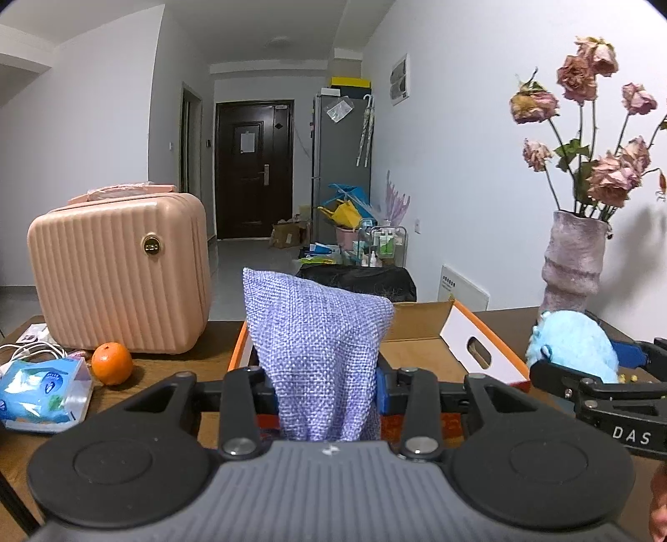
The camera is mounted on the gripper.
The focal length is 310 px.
Input: Which is the far one, pixel (352, 241) or pixel (163, 276)?
Output: The more distant is pixel (352, 241).
Input: Find which of pixel (505, 193) and pixel (229, 204) lies farther from the camera.
Output: Pixel (229, 204) sits farther back.
Input: How far back from the lens is pixel (315, 249)?
Output: I'd say 2.92 m.
Input: Depth ordering question: pixel (402, 23) in front of pixel (407, 276) relative to the camera?
Output: no
Input: how far is it pixel (229, 204) to pixel (505, 193)
Output: That's roughly 4.21 m.
